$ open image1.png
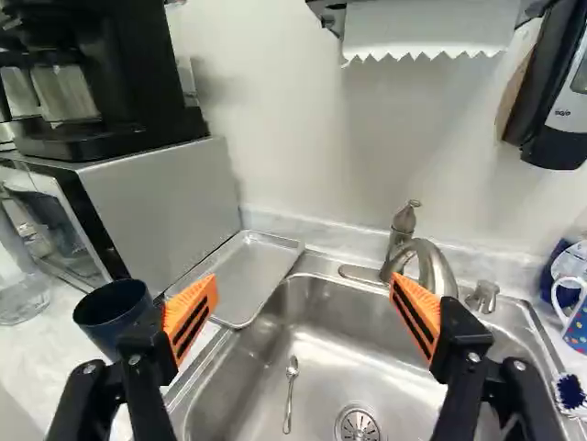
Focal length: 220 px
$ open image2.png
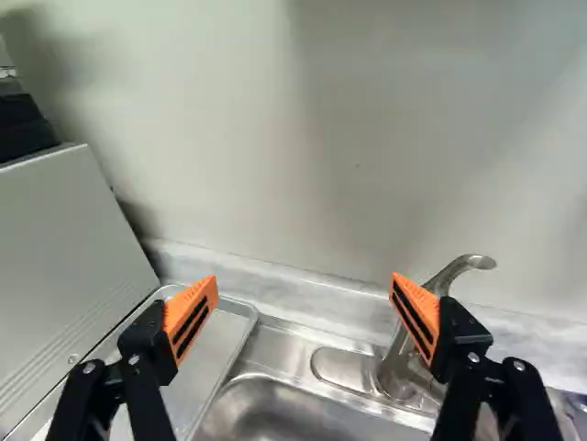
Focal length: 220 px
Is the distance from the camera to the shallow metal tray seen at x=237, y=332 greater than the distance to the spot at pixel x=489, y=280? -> Yes
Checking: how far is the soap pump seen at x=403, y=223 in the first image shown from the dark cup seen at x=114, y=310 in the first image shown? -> About 53.2 cm
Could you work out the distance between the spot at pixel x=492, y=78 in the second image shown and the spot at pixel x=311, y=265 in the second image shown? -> About 33.8 cm
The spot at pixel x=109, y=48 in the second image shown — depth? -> About 29.3 cm
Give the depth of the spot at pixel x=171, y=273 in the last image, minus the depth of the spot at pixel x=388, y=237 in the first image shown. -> -9.2 cm
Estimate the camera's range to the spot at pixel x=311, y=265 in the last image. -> About 40.7 cm
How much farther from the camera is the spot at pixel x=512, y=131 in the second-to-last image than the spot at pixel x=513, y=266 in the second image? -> 8.3 cm
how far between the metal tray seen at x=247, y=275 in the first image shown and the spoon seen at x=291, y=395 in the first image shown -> About 30.3 cm
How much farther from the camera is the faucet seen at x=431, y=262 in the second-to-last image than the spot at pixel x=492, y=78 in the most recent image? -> 10.3 cm
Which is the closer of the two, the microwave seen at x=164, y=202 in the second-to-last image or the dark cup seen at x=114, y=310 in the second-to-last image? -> The dark cup
